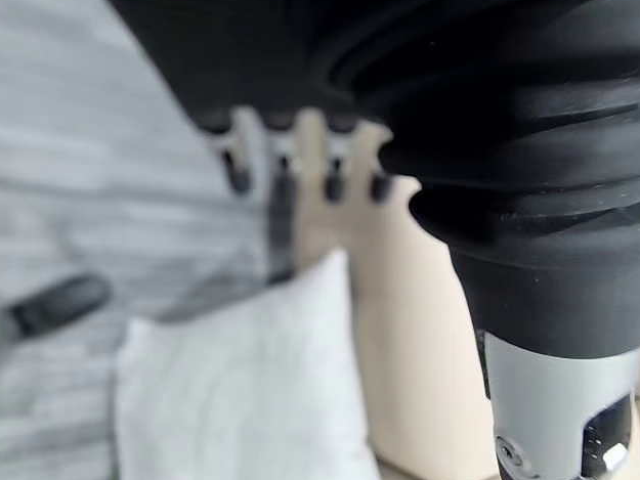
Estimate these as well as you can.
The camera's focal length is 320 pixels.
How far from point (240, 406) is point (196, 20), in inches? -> 14 inches
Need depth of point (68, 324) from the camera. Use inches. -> 19 inches
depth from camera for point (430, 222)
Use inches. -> 3 inches
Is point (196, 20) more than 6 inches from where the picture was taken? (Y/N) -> N
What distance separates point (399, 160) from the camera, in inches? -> 3 inches
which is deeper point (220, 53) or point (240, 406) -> Point (240, 406)
